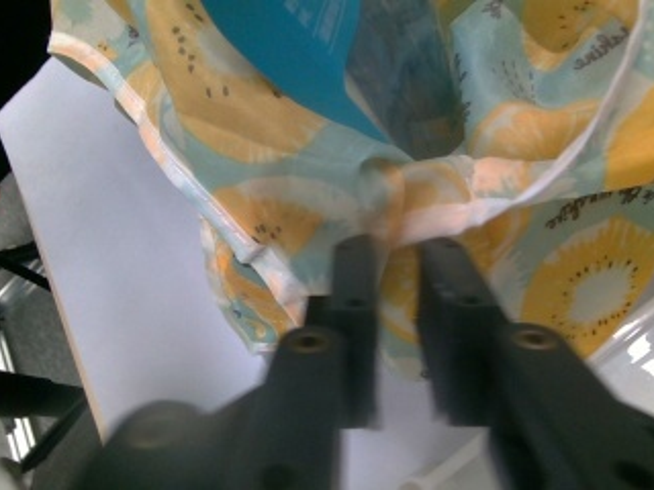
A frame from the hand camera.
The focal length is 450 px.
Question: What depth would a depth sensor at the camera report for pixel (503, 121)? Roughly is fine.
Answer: around 0.10 m

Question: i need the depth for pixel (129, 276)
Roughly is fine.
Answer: around 0.31 m

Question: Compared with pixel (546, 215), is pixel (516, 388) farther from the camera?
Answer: no

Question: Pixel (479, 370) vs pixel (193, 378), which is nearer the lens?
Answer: pixel (479, 370)

